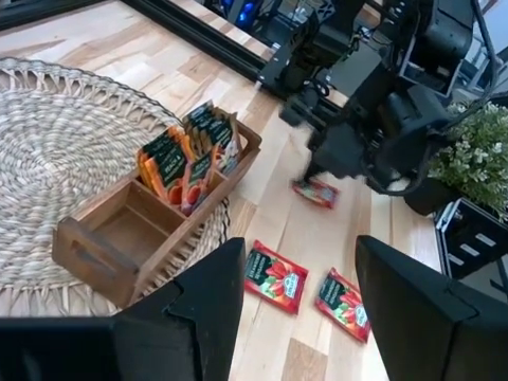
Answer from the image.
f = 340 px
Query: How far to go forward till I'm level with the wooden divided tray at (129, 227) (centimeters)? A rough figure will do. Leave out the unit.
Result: 21
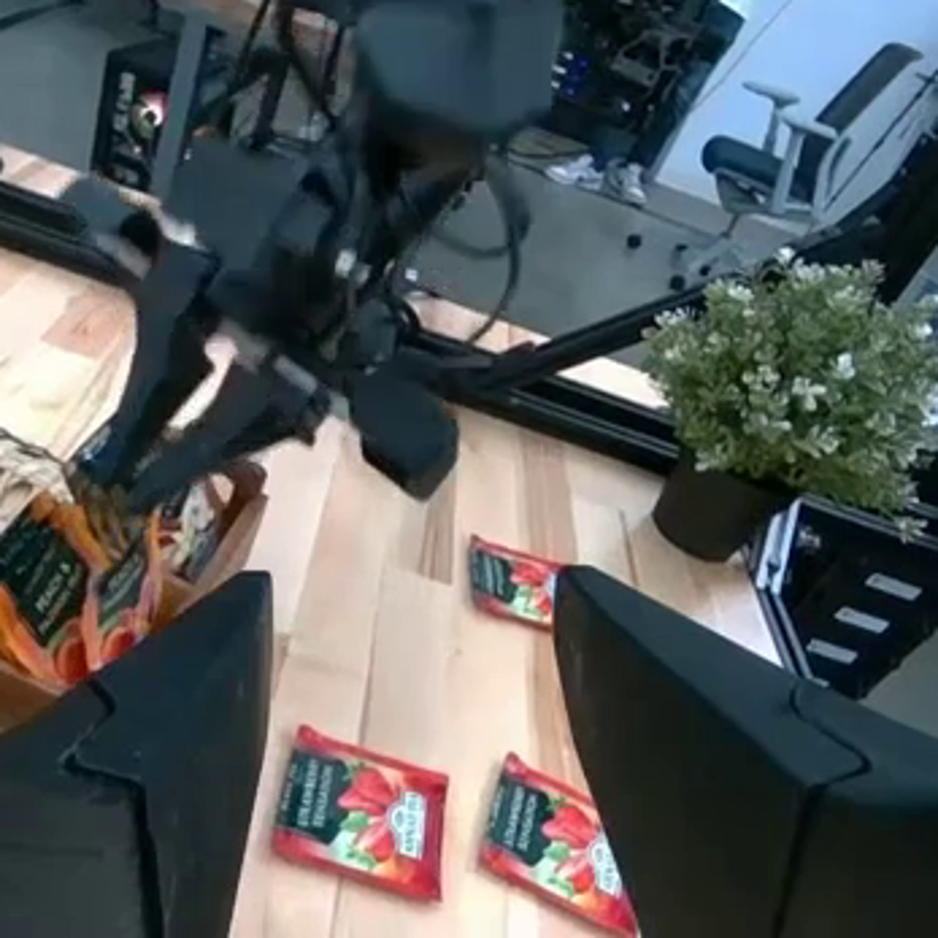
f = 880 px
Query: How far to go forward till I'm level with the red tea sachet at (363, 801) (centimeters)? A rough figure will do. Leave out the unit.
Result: 22
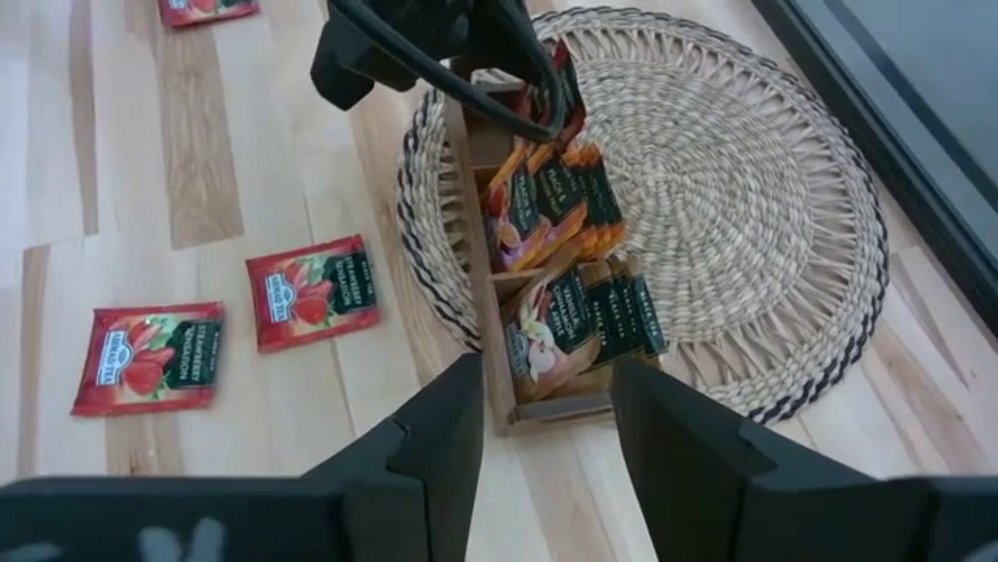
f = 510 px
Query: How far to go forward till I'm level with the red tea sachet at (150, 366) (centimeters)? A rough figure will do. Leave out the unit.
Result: 17
